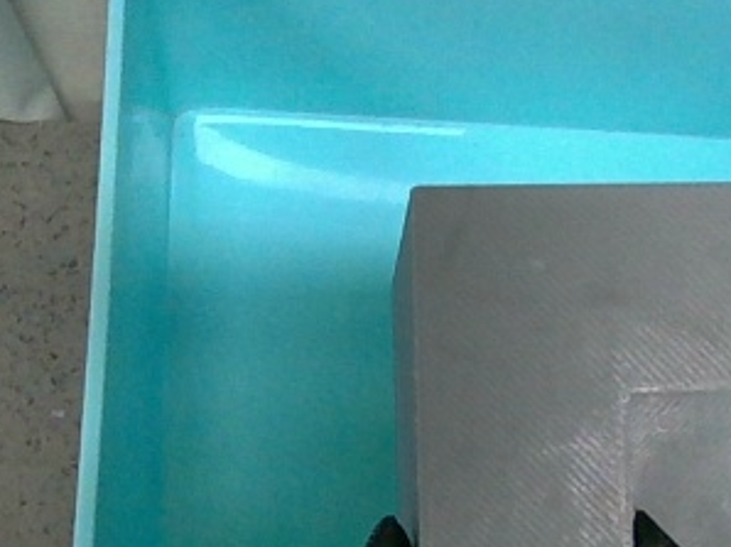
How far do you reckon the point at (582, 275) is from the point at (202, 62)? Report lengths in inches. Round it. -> approx. 10 in
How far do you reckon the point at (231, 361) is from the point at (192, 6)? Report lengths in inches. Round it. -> approx. 4 in
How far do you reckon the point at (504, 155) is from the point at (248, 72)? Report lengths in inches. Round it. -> approx. 4 in
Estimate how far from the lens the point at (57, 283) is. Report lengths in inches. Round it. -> approx. 13 in
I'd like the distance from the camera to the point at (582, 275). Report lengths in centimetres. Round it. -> approx. 9 cm
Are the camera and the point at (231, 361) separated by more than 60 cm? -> no
